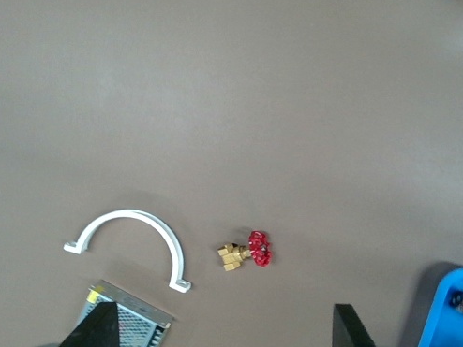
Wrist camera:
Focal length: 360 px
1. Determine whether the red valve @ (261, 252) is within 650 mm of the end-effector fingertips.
yes
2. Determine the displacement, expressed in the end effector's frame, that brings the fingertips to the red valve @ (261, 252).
27 mm right / 59 mm down / 339 mm forward
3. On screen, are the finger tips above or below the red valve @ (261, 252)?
below
